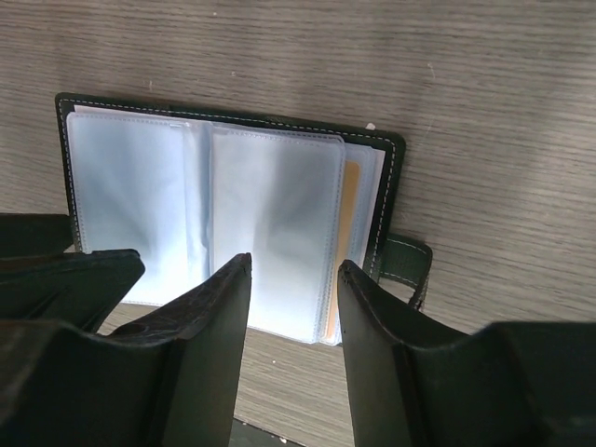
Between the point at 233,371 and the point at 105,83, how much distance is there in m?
0.148

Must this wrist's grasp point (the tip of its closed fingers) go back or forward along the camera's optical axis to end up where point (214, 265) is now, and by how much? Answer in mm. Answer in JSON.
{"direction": "forward", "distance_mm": 27}

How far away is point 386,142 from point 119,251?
12.3 centimetres

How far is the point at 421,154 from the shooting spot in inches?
5.45

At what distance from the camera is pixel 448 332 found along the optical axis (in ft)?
0.248

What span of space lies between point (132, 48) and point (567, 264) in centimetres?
20.1

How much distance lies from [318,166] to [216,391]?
8.8cm

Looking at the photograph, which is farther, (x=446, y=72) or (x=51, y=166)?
(x=51, y=166)

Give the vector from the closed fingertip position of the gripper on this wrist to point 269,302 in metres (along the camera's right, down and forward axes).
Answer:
(-0.011, 0.019, 0.022)

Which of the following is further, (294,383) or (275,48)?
(294,383)

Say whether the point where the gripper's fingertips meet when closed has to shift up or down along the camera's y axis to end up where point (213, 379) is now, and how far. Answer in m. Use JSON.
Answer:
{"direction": "down", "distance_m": 0.020}

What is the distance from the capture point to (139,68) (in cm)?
16.5

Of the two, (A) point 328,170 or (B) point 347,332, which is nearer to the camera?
(B) point 347,332

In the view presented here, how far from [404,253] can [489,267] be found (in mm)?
34

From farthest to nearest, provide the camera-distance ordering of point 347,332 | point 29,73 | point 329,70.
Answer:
point 29,73 → point 329,70 → point 347,332

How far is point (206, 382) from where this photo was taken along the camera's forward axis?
81 millimetres

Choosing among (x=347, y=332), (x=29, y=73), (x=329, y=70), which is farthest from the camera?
(x=29, y=73)

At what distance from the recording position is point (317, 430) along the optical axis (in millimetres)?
211

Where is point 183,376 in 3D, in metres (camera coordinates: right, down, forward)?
(-0.021, 0.027, 0.065)

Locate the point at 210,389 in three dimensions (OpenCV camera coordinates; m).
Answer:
(-0.021, 0.039, 0.084)

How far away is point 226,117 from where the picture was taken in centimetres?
15.8

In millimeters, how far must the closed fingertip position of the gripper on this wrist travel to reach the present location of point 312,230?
17

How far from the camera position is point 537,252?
13.7 centimetres

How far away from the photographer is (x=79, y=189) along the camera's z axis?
169 millimetres

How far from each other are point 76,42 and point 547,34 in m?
0.194

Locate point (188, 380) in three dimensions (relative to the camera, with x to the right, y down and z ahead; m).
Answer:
(-0.021, 0.029, 0.067)

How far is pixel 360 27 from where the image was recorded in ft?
0.427
